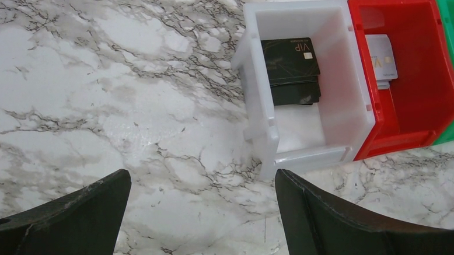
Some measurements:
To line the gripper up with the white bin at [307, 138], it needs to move 0.128 m to the right.
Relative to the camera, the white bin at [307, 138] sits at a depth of 0.331 m.
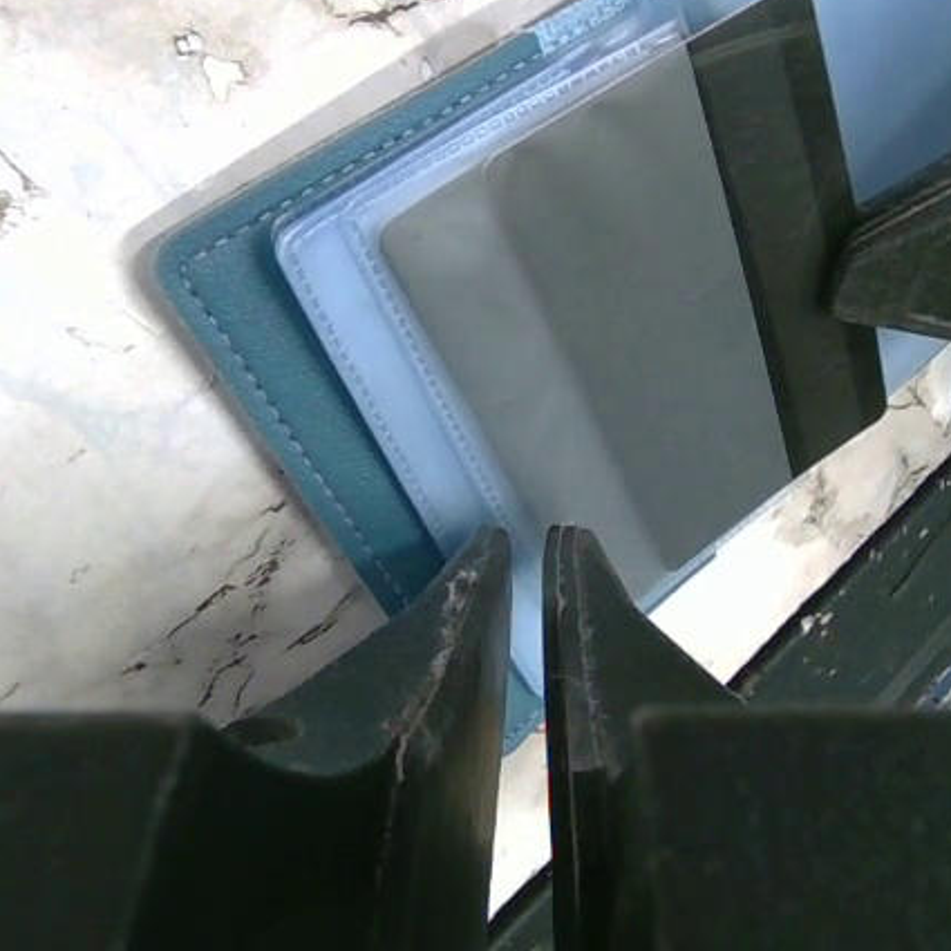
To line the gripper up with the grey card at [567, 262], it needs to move 0.006 m to the right.
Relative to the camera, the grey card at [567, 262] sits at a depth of 0.140 m.
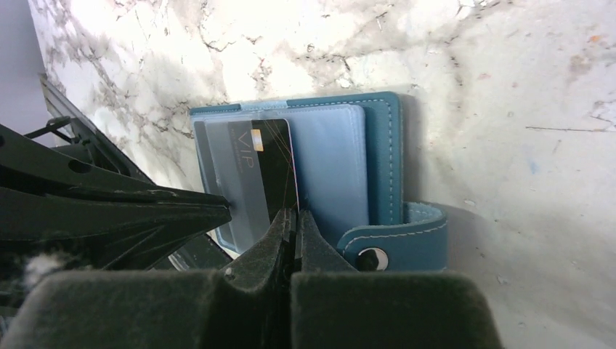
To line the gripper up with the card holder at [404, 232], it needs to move 0.038 m to the right.
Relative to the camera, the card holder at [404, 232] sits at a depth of 0.108 m.
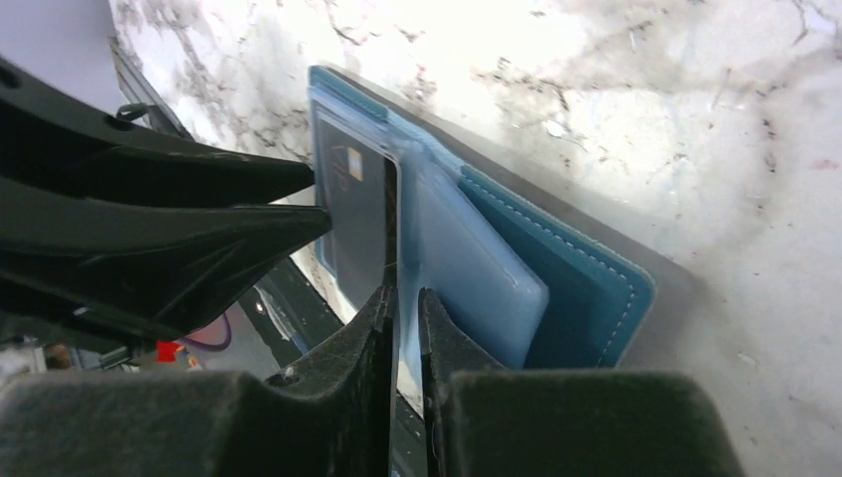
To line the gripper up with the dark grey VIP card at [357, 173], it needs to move 0.018 m to the left.
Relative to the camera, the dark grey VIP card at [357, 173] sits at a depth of 0.155 m.
